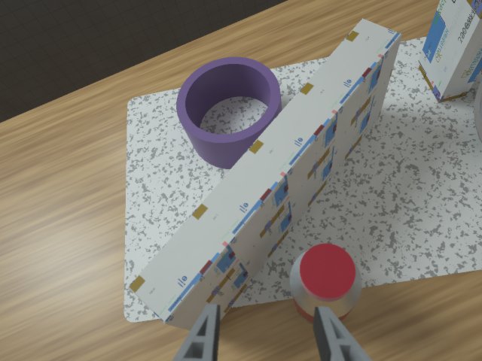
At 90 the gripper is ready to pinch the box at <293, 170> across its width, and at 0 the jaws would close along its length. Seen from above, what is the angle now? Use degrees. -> 51 deg
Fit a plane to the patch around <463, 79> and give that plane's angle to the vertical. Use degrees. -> 0 deg
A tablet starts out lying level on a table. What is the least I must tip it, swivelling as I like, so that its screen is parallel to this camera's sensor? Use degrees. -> 27 deg
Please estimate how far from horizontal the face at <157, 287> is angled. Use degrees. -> 0 deg
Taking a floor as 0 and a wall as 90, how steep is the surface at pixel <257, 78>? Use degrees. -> 90 deg
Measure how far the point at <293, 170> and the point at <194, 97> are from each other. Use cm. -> 16 cm
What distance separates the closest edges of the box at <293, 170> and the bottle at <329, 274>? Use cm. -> 3 cm
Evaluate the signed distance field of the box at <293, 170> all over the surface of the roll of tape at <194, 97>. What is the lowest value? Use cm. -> 3 cm
